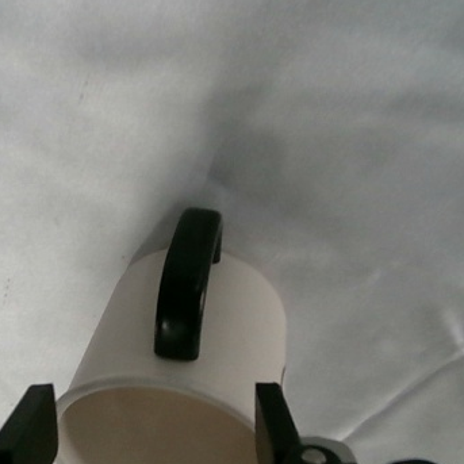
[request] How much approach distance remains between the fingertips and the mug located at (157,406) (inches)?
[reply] about 2.2 inches
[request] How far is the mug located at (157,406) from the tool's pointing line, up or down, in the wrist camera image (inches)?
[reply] down 1.1 inches
